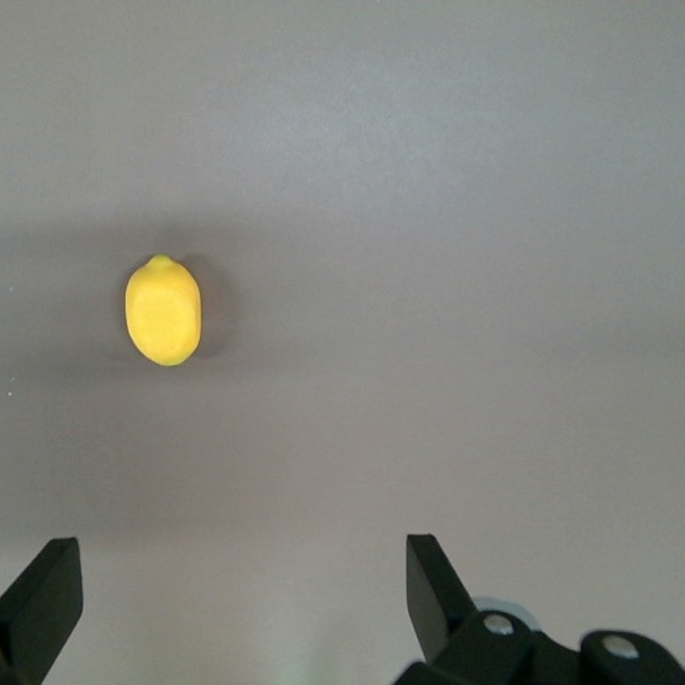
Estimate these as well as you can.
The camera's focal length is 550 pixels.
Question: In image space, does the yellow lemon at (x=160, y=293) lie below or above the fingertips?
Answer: above

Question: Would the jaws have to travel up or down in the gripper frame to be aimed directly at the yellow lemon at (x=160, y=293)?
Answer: up

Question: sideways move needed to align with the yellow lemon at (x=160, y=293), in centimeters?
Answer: left 8.0

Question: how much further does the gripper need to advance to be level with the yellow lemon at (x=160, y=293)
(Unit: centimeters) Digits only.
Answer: 28.0

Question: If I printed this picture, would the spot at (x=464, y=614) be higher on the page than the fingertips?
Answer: no

